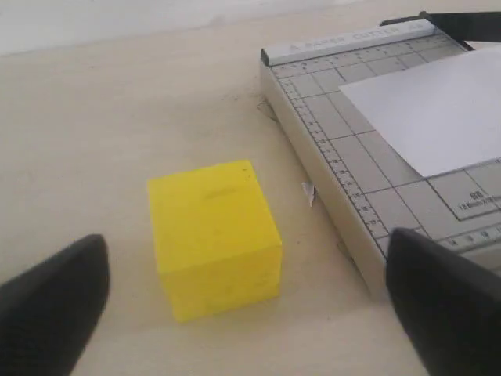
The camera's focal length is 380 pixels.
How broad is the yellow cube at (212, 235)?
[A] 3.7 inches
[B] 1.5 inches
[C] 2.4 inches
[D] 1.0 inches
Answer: [C] 2.4 inches
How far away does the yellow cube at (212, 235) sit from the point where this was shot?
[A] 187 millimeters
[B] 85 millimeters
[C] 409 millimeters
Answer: [A] 187 millimeters
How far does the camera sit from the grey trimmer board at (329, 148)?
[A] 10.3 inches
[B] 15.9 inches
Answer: [A] 10.3 inches
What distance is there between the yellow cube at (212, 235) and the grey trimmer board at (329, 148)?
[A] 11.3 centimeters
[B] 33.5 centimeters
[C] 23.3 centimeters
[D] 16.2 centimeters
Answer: [A] 11.3 centimeters
